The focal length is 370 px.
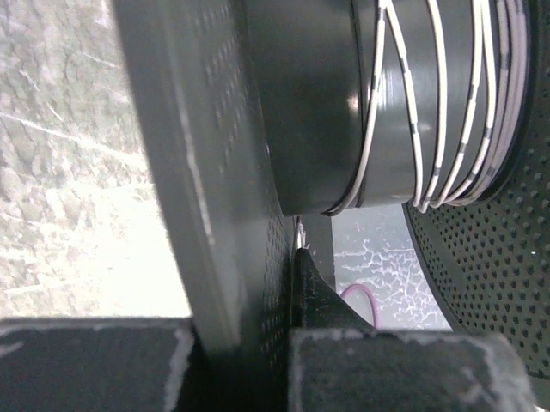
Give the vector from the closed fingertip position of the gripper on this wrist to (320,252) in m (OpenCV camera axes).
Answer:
(0.051, 0.042, 0.323)

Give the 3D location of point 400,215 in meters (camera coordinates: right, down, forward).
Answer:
(0.195, 0.015, 0.559)

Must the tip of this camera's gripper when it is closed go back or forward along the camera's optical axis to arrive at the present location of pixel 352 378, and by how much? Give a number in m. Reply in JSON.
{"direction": "back", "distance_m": 0.119}

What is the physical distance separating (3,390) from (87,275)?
34.4 cm

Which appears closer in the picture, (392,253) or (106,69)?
(106,69)

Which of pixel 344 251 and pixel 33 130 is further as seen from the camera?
pixel 344 251

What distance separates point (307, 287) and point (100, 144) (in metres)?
0.31

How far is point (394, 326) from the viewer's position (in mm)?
551

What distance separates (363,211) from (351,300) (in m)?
0.12

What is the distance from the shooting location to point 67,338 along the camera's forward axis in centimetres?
3.5

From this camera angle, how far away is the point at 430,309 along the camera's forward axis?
0.60 metres

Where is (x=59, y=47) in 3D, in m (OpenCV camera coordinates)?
(-0.183, -0.135, 0.333)

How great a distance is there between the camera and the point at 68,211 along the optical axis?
0.34 metres

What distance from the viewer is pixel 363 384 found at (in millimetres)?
30

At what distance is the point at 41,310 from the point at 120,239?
0.08 m

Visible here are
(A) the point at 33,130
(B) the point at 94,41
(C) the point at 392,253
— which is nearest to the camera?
(A) the point at 33,130

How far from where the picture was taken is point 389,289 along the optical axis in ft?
1.79

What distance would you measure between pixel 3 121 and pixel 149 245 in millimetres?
152

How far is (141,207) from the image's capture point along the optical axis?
1.200 ft

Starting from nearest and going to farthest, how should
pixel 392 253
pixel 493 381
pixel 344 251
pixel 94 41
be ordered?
pixel 493 381 → pixel 94 41 → pixel 344 251 → pixel 392 253

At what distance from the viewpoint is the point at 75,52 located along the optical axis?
0.34 m

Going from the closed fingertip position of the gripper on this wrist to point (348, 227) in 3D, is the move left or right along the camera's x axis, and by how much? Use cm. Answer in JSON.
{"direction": "right", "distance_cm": 9.3}

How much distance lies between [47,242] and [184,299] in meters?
0.13

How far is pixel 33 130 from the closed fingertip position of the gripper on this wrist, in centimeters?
28.1

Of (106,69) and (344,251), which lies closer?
(106,69)

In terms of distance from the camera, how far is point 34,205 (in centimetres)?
32.3

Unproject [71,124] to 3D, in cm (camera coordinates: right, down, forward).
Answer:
(-17.5, -7.0, 33.7)
